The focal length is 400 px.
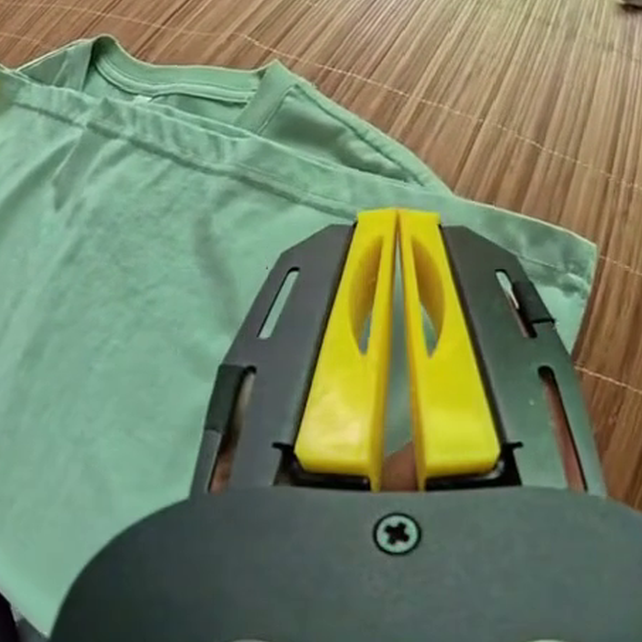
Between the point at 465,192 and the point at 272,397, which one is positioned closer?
the point at 272,397

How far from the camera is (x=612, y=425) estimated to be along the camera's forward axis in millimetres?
173

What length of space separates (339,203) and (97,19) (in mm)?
383

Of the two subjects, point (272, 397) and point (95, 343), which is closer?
point (272, 397)

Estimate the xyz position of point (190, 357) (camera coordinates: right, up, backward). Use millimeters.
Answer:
(-73, -22, -220)

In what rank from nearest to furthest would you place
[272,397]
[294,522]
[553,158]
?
[294,522]
[272,397]
[553,158]

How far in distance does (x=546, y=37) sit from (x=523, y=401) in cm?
30.5

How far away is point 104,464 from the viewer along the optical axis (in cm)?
21.9

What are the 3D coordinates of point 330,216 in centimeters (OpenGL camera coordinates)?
(0.4, 5.8, -21.7)

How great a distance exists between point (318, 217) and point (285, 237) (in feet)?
0.071

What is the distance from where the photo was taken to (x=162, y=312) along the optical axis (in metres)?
0.229

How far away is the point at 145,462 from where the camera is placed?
8.43 inches

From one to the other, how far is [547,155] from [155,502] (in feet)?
1.023

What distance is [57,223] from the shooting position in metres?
0.260

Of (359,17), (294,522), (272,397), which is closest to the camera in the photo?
(294,522)

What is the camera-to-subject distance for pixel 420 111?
22.7cm

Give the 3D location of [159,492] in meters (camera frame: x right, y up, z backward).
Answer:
(-0.092, -0.096, -0.209)

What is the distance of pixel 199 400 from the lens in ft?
0.703

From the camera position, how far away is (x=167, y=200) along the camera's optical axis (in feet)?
0.792

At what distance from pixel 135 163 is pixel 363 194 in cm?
16.4

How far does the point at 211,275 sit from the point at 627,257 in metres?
0.244

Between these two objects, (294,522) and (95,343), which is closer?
(294,522)

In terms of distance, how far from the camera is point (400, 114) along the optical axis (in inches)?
9.01
